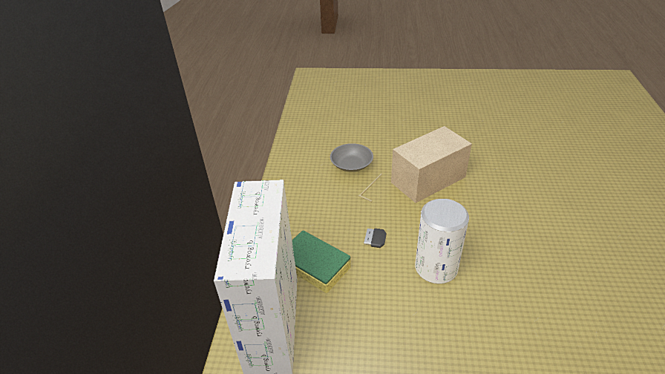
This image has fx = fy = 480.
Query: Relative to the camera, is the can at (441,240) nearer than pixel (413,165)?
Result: yes
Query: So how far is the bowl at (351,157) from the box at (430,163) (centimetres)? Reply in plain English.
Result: Around 19.6 centimeters.
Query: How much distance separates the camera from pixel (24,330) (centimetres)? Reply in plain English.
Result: The depth is 76.4 centimeters.
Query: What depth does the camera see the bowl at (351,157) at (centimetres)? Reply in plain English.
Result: Its depth is about 96.8 centimeters.
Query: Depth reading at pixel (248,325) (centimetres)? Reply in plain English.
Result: About 54.6 centimeters from the camera.
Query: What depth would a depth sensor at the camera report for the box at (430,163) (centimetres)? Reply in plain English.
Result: Approximately 82.2 centimeters.
